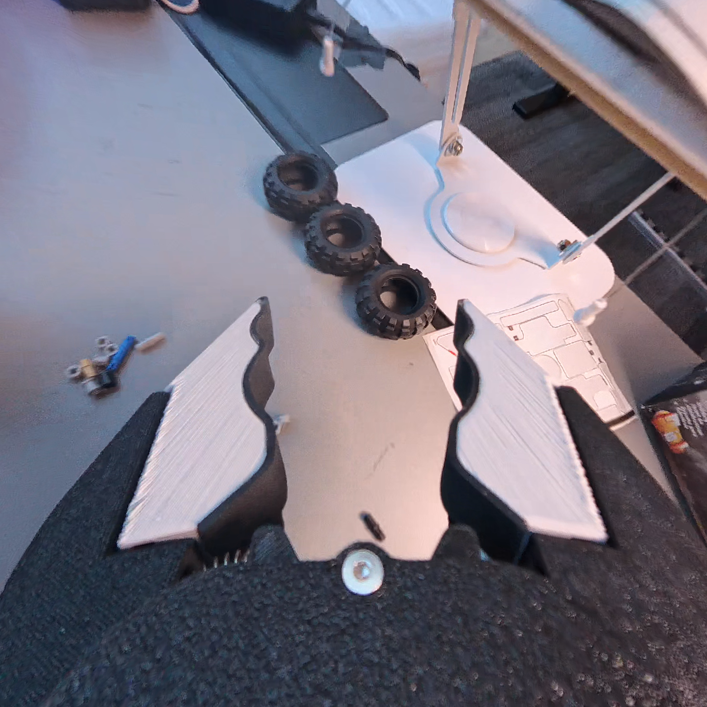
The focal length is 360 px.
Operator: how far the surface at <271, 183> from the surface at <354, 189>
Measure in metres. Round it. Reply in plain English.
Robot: I get 0.07 m.
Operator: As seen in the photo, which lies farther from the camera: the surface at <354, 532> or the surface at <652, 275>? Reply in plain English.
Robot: The surface at <652, 275> sits farther back.
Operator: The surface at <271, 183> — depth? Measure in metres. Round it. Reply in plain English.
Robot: Depth: 0.26 m.
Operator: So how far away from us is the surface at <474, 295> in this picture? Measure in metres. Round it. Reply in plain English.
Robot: 0.28 m.
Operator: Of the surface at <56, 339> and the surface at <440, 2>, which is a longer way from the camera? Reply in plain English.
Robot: The surface at <440, 2> sits farther back.
